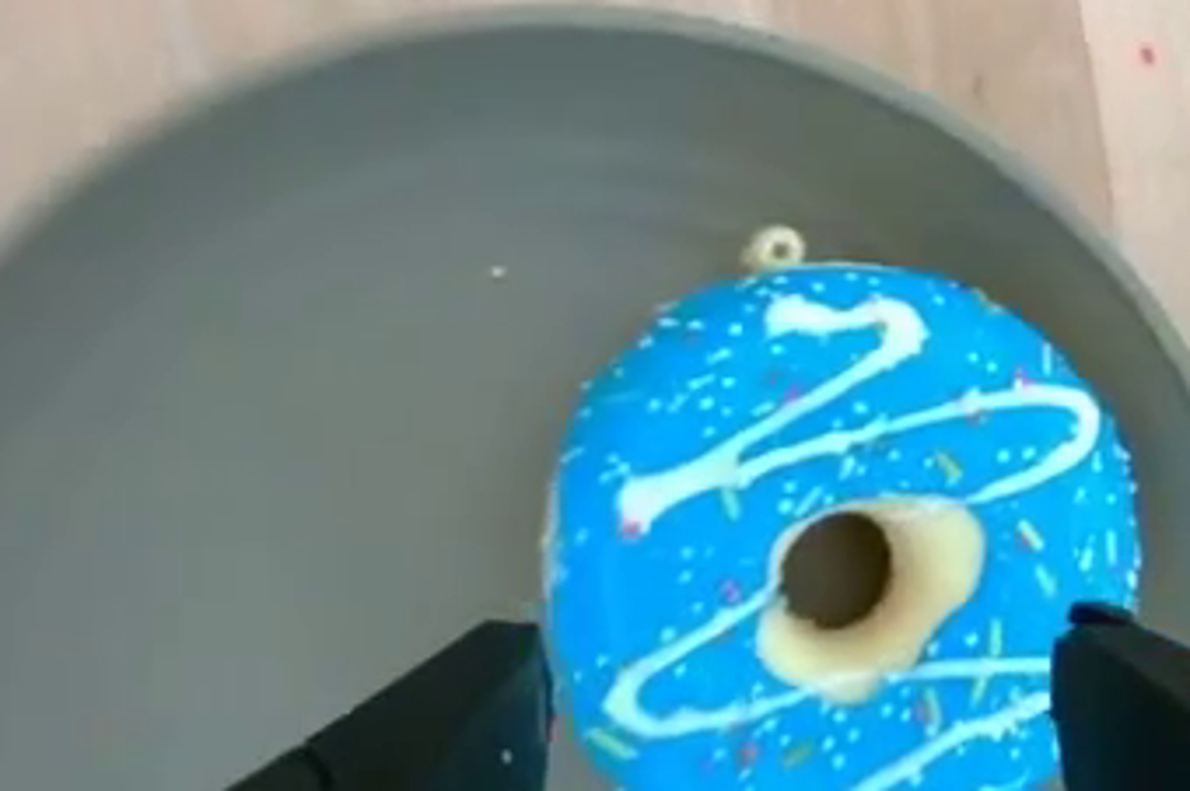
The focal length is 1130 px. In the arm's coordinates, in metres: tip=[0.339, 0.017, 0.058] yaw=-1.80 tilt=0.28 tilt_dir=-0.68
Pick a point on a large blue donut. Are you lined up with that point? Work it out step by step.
Large blue donut: at (831, 383)
Where the gripper would land: (745, 574)
Error right in the image: about 0.011 m
Error up in the image: about 0.023 m
Image right, in the arm's axes = (cos(yaw), sin(yaw)) = (cos(-1.80), sin(-1.80)) = (-0.227, -0.974)
Image up, in the arm's axes = (-sin(yaw), cos(yaw)) = (0.974, -0.227)
Move = error right * image right + error up * image up = 0.011 * (-0.227, -0.974) + 0.023 * (0.974, -0.227) = (0.020, -0.016) m
Goal = tip + move = (0.339, 0.017) + (0.020, -0.016) = (0.359, 0.001) m
Length of the move = sqrt(0.020^2 + (-0.016)^2) = 0.026 m
Lined up (within 0.02 m)? 0.026 >= 0.02, so no
